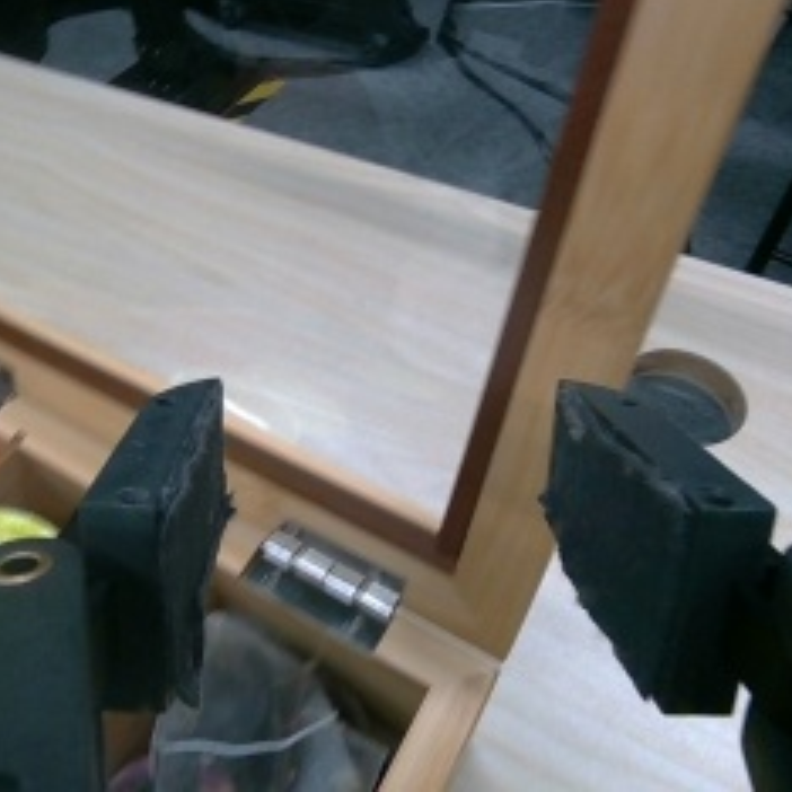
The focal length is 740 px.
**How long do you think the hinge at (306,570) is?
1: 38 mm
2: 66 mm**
1: 38 mm

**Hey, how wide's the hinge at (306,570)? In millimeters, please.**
17 mm

